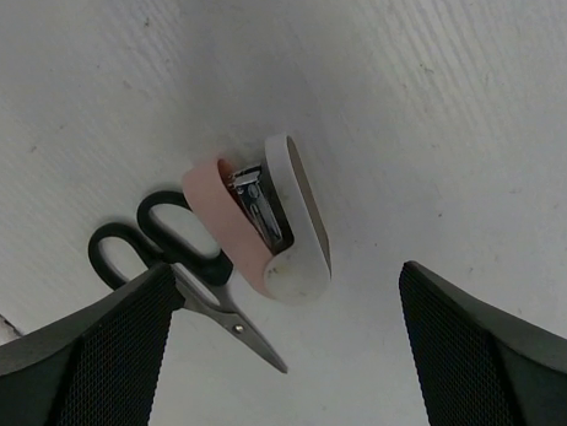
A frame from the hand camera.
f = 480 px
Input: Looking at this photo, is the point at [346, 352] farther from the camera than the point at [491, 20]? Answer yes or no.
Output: Yes
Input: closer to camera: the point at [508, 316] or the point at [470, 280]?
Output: The point at [508, 316]
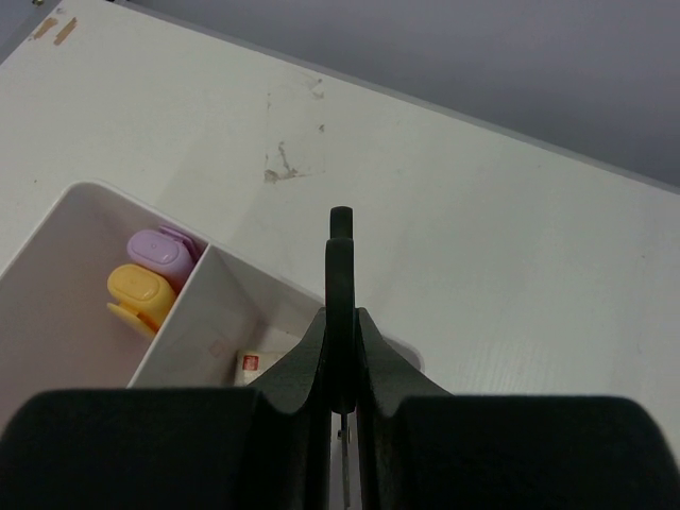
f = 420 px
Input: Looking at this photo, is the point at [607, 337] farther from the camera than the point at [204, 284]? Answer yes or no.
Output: Yes
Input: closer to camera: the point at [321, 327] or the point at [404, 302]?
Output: The point at [321, 327]
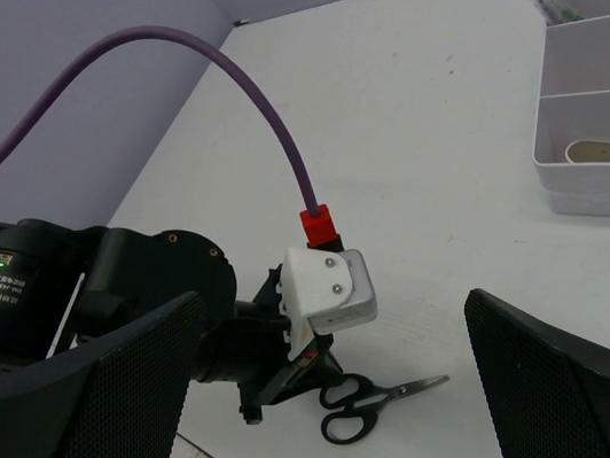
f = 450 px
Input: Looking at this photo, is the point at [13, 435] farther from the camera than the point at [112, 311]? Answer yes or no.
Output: No
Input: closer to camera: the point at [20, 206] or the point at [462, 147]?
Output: The point at [462, 147]
